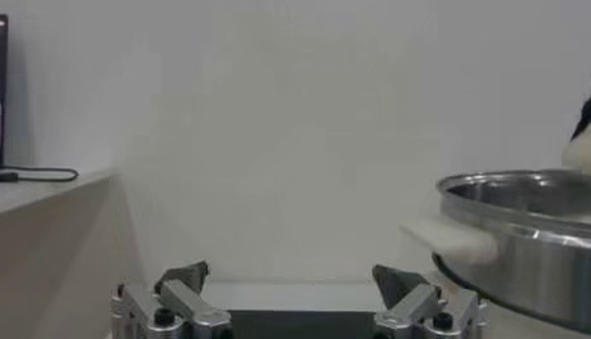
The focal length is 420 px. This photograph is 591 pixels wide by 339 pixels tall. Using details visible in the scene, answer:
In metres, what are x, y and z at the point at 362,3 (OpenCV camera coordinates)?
(0.108, -0.268, 0.685)

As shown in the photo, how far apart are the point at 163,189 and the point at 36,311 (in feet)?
1.103

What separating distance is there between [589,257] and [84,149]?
0.711 metres

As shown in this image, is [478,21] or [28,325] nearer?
[478,21]

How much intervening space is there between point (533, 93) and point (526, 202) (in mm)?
290

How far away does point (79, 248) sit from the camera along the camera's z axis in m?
0.732

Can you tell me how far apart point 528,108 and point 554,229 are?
0.476 meters

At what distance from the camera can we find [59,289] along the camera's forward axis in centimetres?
74.2

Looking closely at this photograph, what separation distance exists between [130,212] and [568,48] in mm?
770

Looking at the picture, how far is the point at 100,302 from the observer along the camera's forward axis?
0.744 metres

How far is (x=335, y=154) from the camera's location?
709 mm

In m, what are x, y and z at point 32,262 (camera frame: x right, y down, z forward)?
(-0.474, 0.168, 0.736)

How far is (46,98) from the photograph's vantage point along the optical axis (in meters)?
0.705

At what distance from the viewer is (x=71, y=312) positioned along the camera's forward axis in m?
0.747

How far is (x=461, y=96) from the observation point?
27.43 inches

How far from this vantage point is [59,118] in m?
0.708

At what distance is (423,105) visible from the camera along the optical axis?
699 mm

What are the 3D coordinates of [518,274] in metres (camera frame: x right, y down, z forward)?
(0.159, 0.075, 0.309)

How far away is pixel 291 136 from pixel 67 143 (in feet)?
1.273

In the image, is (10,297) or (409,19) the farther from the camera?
(10,297)
